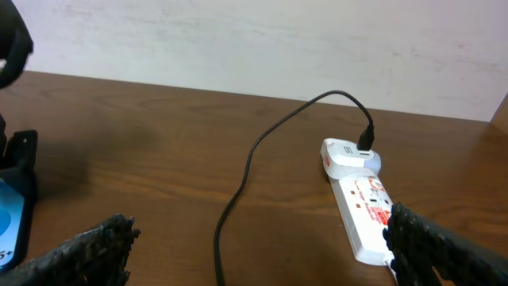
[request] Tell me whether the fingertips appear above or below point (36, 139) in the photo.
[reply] Below.
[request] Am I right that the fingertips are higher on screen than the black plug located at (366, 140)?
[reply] No.
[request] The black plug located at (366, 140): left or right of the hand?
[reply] Right!
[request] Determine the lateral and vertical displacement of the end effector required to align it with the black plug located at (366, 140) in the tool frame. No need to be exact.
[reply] 16 cm right and 8 cm down.
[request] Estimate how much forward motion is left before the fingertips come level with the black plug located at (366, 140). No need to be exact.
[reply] Approx. 27 cm.
